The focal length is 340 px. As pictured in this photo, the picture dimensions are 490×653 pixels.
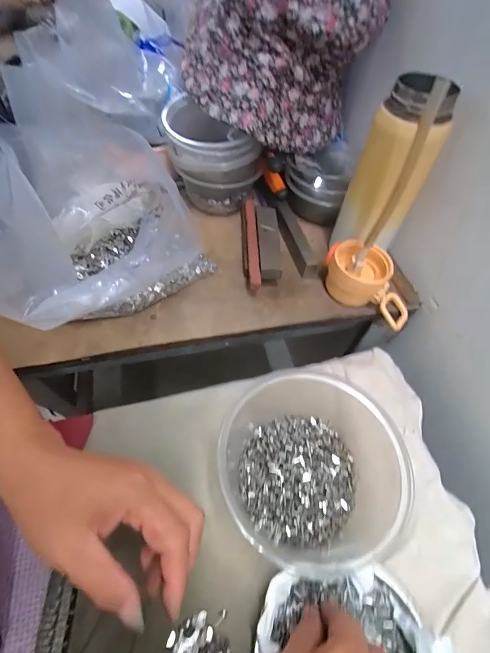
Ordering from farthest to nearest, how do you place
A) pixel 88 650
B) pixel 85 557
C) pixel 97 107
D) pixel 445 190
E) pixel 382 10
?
1. pixel 445 190
2. pixel 97 107
3. pixel 382 10
4. pixel 88 650
5. pixel 85 557

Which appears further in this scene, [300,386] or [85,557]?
[300,386]

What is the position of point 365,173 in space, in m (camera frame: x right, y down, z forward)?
(0.125, -0.160, 0.350)

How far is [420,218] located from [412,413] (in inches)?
11.16

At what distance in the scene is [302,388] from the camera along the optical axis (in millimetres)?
331

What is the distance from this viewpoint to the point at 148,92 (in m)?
0.402

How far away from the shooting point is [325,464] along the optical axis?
0.954 ft

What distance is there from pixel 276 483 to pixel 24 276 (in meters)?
0.294

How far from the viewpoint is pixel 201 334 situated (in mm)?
349

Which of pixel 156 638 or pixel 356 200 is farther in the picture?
pixel 356 200

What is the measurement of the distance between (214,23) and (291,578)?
0.528 m

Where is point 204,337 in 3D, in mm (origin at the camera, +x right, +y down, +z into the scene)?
(-42, 12, 349)

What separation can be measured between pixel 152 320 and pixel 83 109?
239 mm

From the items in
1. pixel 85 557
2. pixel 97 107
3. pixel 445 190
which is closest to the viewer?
pixel 85 557

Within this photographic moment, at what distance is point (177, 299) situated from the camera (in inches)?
14.90

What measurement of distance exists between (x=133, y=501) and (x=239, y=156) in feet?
1.144

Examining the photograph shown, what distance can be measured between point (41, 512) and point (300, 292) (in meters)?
0.314

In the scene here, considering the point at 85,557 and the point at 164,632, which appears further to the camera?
the point at 164,632

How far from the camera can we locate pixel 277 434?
30.9 centimetres

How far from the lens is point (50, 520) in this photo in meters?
0.189

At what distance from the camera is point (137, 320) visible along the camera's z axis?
35.4 centimetres

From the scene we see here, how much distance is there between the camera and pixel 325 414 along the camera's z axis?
12.67 inches

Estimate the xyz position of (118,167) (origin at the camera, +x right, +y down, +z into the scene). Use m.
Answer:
(-0.149, -0.187, 0.395)
